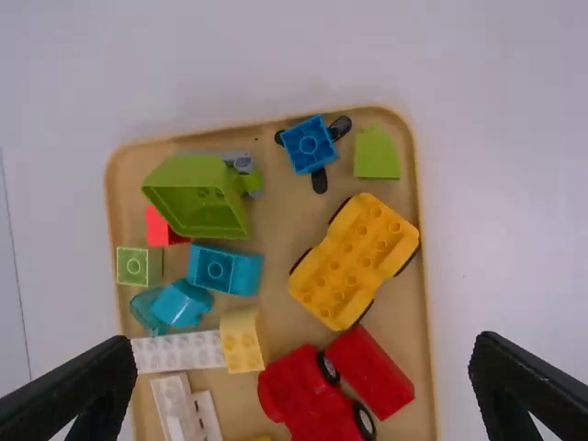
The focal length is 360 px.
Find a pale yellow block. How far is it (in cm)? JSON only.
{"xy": [244, 341], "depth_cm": 28.2}
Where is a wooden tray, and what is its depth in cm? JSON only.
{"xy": [424, 322], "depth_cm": 26.8}
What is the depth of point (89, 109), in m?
0.34
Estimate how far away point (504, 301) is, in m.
0.26
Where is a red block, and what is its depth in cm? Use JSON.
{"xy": [371, 372], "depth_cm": 26.0}
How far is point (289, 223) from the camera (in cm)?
29.1
